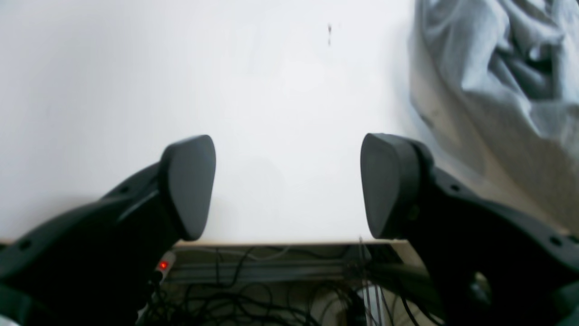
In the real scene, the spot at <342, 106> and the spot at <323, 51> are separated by six centimetres, point to point.
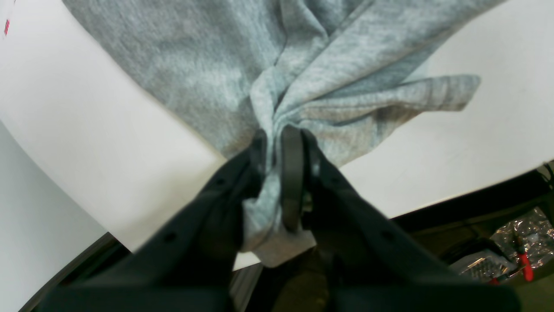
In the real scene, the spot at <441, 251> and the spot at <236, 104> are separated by fifty centimetres, point to point.
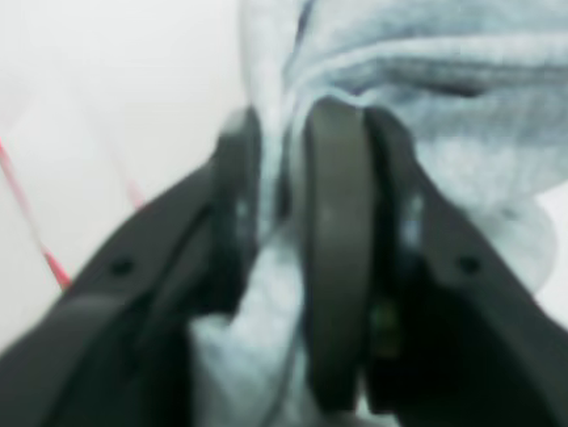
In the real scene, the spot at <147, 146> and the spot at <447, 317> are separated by thirty-four centimetres, point to point.
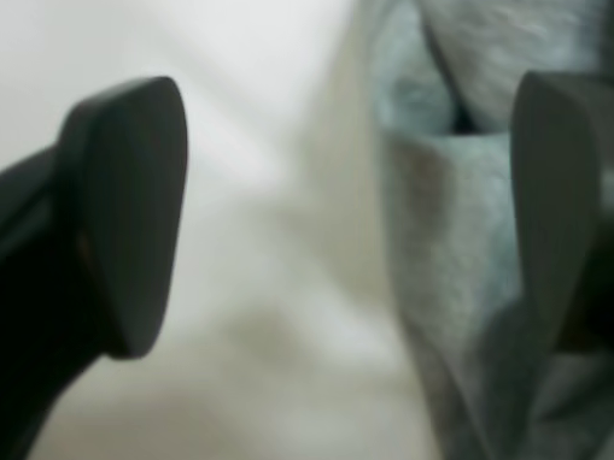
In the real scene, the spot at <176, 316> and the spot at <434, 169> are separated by eleven centimetres, point to point.
